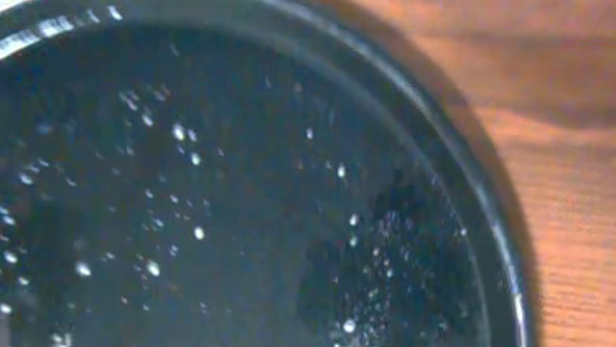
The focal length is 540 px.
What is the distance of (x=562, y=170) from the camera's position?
0.238m

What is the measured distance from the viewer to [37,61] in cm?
27.3

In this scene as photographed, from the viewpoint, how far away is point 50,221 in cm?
26.7

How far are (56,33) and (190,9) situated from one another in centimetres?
6.9

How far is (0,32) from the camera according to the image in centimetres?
26.6

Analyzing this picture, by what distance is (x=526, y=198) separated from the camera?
23.9cm

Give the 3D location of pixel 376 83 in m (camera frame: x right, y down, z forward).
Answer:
(0.031, -0.040, 0.240)

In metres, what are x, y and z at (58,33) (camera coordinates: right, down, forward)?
(-0.120, -0.067, 0.269)

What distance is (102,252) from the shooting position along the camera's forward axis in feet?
0.858

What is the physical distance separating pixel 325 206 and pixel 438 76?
0.262ft

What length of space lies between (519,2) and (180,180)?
7.01 inches

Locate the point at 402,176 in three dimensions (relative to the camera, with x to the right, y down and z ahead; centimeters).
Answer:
(4.3, 0.2, 24.3)

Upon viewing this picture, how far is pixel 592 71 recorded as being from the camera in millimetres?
240

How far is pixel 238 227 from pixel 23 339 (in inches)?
4.82

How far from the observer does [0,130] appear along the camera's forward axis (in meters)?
0.274

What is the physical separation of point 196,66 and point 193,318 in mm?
120

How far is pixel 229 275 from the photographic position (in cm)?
25.1

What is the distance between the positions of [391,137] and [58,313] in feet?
0.599
